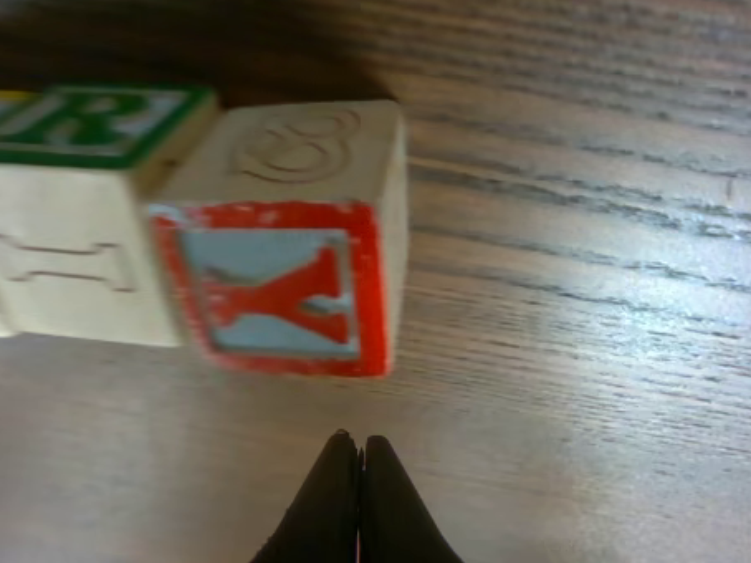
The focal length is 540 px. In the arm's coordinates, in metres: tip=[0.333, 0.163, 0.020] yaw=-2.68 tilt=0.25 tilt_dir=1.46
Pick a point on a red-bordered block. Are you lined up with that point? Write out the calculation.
Red-bordered block: at (273, 265)
Spot straight below the gripper: (374, 345)
Error right in the image ≈ -0.009 m
Error up in the image ≈ 0.046 m
Image right, in the arm's axes = (cos(yaw), sin(yaw)) = (cos(-2.68), sin(-2.68)) = (-0.895, -0.445)
Image up, in the arm's axes = (-sin(yaw), cos(yaw)) = (0.445, -0.895)
Move = error right × image right + error up × image up = -0.009 × (-0.895, -0.445) + 0.046 × (0.445, -0.895) = (0.029, -0.037) m
New position = tip + move = (0.333, 0.163) + (0.029, -0.037) = (0.362, 0.126) m
Distance to move = √(0.029² + (-0.037)²) = 0.047 m
Lined up (within 0.02 m)? 0.047 ≥ 0.02, so no
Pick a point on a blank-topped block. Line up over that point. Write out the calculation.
Blank-topped block: at (282, 207)
Spot straight below the gripper: (374, 345)
Error right in the image ≈ -0.008 m
Error up in the image ≈ 0.053 m
Image right, in the arm's axes = (cos(yaw), sin(yaw)) = (cos(-2.68), sin(-2.68)) = (-0.895, -0.445)
Image up, in the arm's axes = (-sin(yaw), cos(yaw)) = (0.445, -0.895)
Move = error right × image right + error up × image up = -0.008 × (-0.895, -0.445) + 0.053 × (0.445, -0.895) = (0.031, -0.044) m
New position = tip + move = (0.333, 0.163) + (0.031, -0.044) = (0.364, 0.119) m
Distance to move = √(0.031² + (-0.044)²) = 0.054 m
Lined up already (within 0.02 m)? 0.054 ≥ 0.02, so no
